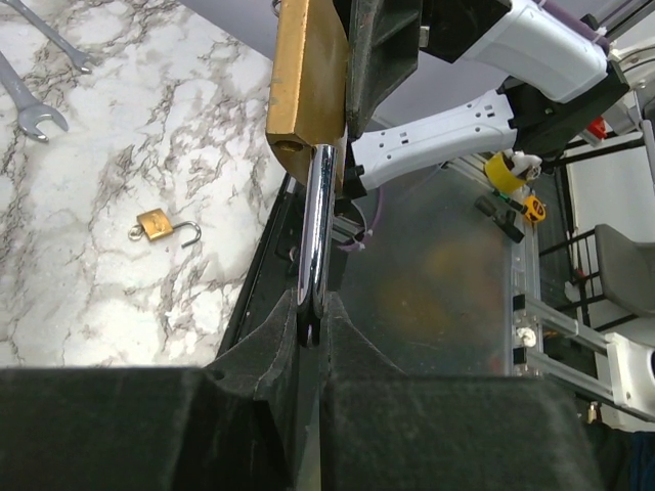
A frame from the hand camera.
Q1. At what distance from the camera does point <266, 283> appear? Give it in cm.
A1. Somewhere near 56.0cm.

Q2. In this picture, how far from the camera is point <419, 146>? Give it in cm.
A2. I'd estimate 49.1cm.

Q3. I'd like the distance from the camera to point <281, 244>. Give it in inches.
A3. The depth is 23.2in.

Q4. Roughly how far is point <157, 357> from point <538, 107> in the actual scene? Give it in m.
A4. Approximately 0.519m.

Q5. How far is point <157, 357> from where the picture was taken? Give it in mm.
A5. Roughly 461mm.

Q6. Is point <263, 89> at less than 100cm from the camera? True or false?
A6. True

